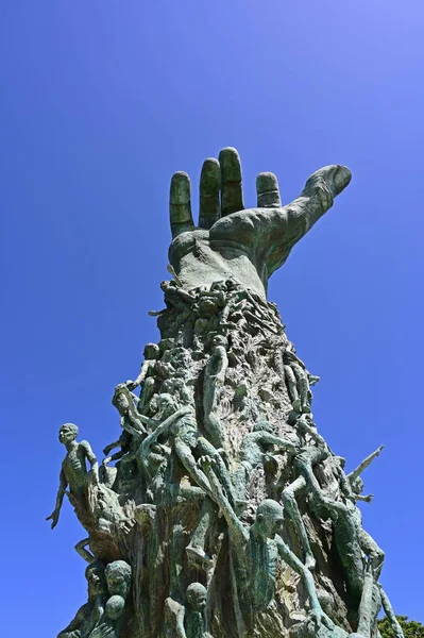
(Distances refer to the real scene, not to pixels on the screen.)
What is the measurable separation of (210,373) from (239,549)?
2283 millimetres

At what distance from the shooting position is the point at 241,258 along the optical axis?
29.1 ft

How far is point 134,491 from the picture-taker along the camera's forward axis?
5441 mm

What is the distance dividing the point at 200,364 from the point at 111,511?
2.09 m

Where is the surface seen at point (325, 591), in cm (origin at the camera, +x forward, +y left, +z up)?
(473, -97, -233)

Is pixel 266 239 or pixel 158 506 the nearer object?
pixel 158 506

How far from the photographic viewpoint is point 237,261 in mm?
8789

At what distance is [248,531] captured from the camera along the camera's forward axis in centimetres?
441

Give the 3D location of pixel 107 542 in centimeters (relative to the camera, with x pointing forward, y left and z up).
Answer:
(506, 95, -205)

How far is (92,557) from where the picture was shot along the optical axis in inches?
203

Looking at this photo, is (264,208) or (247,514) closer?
(247,514)

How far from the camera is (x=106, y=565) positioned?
16.1ft

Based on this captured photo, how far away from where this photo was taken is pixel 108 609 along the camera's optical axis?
14.4 feet

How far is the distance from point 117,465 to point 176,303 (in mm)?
2518

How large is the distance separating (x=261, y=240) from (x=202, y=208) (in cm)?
192

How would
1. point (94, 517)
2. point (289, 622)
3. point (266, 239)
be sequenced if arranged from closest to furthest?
1. point (289, 622)
2. point (94, 517)
3. point (266, 239)

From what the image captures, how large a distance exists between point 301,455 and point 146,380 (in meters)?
2.13

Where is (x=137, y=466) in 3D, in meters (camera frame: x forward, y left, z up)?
(5.72, 0.77, -1.52)

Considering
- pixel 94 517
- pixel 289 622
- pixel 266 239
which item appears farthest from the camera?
pixel 266 239

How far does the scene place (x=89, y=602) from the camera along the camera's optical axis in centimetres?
481

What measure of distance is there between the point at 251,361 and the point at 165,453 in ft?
6.13

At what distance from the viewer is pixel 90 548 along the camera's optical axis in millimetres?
5215

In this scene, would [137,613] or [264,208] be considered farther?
[264,208]
